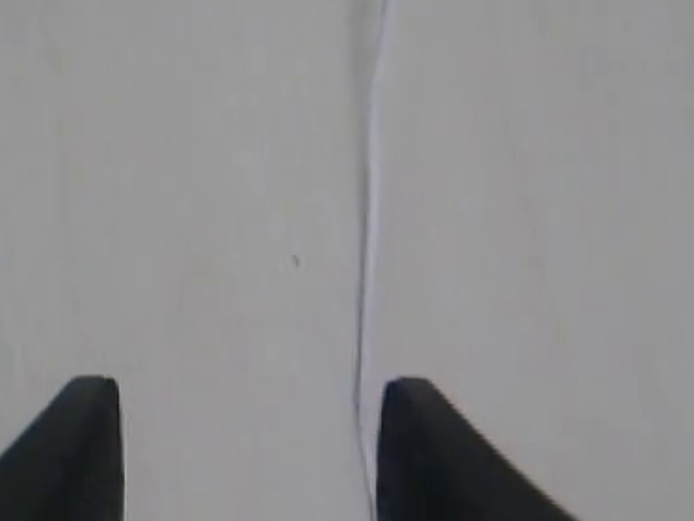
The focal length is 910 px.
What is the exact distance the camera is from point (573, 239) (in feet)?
0.70

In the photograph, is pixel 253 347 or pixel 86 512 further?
pixel 253 347

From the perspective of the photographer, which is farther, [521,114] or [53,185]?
[521,114]

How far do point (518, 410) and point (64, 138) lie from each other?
0.12 m

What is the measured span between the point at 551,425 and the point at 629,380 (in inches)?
0.82

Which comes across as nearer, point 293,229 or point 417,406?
point 417,406

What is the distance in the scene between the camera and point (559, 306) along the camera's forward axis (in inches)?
8.50

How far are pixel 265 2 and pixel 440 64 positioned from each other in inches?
1.60

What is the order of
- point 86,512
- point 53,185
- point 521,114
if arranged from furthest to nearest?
point 521,114, point 53,185, point 86,512

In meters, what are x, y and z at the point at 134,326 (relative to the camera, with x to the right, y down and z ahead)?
(-0.045, 0.014, 0.195)

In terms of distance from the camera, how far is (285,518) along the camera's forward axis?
208 mm

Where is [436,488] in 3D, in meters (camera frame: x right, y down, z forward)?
(0.009, 0.023, 0.095)

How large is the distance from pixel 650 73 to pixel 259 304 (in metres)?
0.10

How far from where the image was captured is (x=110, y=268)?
192 mm

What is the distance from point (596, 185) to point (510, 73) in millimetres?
32

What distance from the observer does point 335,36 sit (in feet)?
0.64

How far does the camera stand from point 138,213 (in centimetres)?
19.2

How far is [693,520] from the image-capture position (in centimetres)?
23.1

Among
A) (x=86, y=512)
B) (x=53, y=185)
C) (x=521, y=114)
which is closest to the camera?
(x=86, y=512)

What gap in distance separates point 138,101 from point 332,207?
4.8 centimetres

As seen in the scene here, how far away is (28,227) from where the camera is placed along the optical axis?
187mm

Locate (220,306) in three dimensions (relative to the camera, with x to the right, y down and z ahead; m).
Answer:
(-0.027, 0.010, 0.199)

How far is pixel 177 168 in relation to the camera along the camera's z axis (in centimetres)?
19.2
